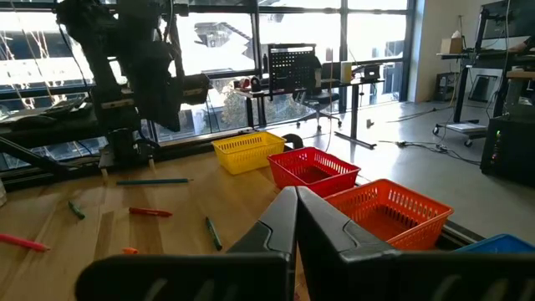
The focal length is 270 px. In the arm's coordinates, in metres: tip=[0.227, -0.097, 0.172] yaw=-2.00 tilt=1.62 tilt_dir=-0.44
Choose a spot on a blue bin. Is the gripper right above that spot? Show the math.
Blue bin: at (504, 243)
Where the gripper would land: below the image
Offset right in the image ≈ 0.244 m
Offset up in the image ≈ 0.158 m
Image right, in the arm's axes = (cos(yaw), sin(yaw)) = (cos(-2.00), sin(-2.00)) = (-0.416, -0.909)
Image up, in the arm's axes = (-sin(yaw), cos(yaw)) = (0.909, -0.416)
Move = offset right × image right + offset up × image up = 0.244 × (-0.416, -0.909) + 0.158 × (0.909, -0.416) = (0.042, -0.288) m
Target = tip + move = (0.227, -0.097) + (0.042, -0.288) = (0.269, -0.385) m
Distance to move = √(0.042² + (-0.288)²) = 0.291 m
Lined up (within 0.02 m)? 0.291 ≥ 0.02, so no
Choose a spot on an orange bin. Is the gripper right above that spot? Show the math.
Orange bin: at (402, 216)
Where the gripper would land: below the image
Offset right in the image ≈ 0.169 m
Offset up in the image ≈ 0.243 m
Image right, in the arm's axes = (cos(yaw), sin(yaw)) = (cos(-2.00), sin(-2.00)) = (-0.416, -0.909)
Image up, in the arm's axes = (-sin(yaw), cos(yaw)) = (0.909, -0.416)
Move = offset right × image right + offset up × image up = 0.169 × (-0.416, -0.909) + 0.243 × (0.909, -0.416) = (0.151, -0.255) m
Target = tip + move = (0.227, -0.097) + (0.151, -0.255) = (0.378, -0.352) m
Distance to move = √(0.151² + (-0.255)²) = 0.296 m
Lined up (within 0.02 m)? 0.296 ≥ 0.02, so no
